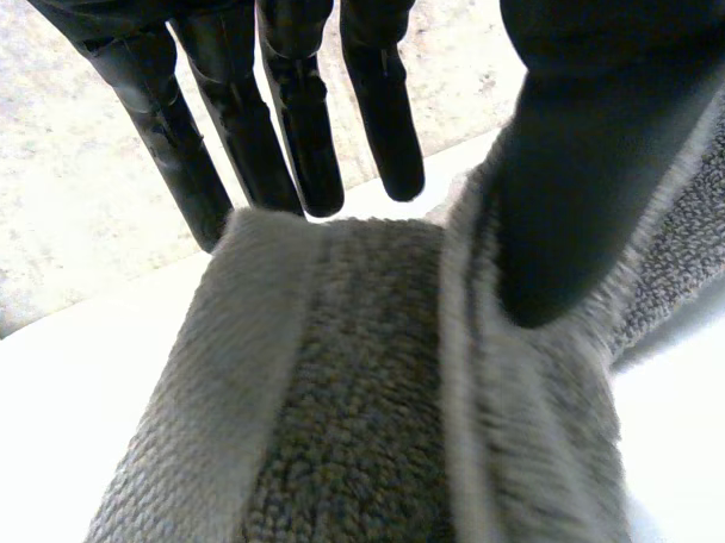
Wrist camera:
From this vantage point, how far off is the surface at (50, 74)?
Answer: The camera is 0.580 m from the surface at (50, 74).
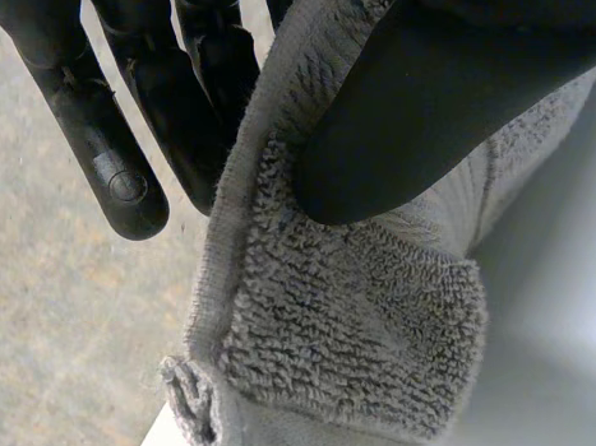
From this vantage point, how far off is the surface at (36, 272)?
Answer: The camera is 0.580 m from the surface at (36, 272).
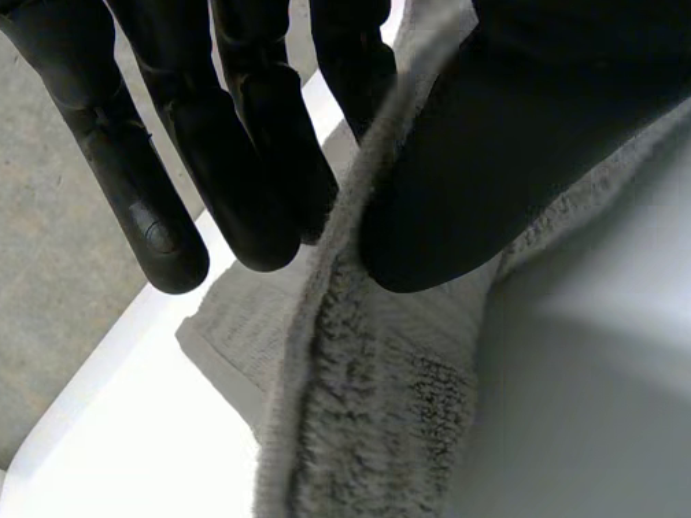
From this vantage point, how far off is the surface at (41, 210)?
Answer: The camera is 0.603 m from the surface at (41, 210).
